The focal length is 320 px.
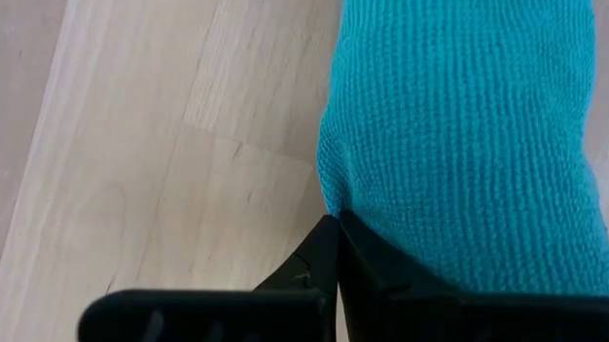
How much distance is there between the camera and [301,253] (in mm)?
74

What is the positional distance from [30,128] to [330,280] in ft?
0.34

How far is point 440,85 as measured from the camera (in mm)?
81

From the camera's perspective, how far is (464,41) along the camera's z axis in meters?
0.08

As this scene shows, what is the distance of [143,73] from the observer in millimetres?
96

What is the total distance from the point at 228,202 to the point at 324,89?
1.82 inches

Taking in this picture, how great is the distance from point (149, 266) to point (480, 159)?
0.10m

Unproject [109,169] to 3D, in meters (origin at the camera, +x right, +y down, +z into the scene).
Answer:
(-0.061, 0.000, 0.099)

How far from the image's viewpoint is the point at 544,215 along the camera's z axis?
74 millimetres

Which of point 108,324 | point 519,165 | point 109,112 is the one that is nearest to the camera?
point 108,324

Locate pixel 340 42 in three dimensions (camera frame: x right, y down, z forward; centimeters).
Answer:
(1.1, -3.9, 9.6)

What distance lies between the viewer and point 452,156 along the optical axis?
3.10 inches

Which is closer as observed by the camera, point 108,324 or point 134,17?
point 108,324

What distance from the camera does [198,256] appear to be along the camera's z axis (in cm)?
10.3

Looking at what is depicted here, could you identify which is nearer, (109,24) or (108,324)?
(108,324)

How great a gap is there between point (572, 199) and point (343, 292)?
0.06 meters

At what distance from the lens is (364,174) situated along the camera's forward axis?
87 mm

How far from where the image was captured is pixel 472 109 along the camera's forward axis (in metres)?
0.08

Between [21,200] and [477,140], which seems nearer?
[477,140]

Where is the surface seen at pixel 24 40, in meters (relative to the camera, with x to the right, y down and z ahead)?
(-0.084, -0.039, 0.095)

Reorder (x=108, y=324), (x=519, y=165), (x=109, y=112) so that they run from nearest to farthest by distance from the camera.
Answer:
(x=108, y=324)
(x=519, y=165)
(x=109, y=112)

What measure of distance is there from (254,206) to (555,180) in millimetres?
81
